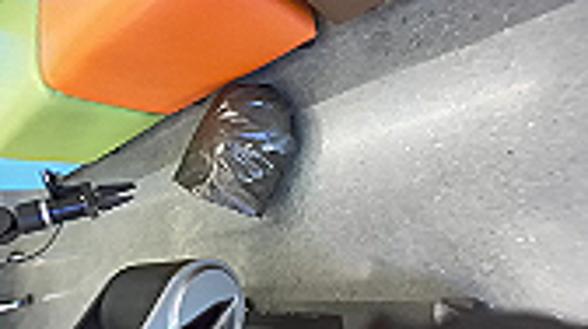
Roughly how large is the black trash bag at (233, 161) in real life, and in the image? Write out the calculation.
True span ≈ 29.5 cm
Opposite edges: (214, 202), (270, 89)
Span in the image = √((270 - 214)² + (202 - 89)²) = 126 px
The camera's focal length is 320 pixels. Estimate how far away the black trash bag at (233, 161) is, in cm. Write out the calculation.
Depth = focal length × true span / span in the image = 320 × 29.5 / 126 = 74.9 cm
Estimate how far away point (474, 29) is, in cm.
61.2
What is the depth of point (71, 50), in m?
0.662
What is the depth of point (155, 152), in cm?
124.1
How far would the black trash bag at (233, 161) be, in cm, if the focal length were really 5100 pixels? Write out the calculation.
Depth = focal length × true span / span in the image = 5100 × 29.5 / 126 = 1194.0 cm
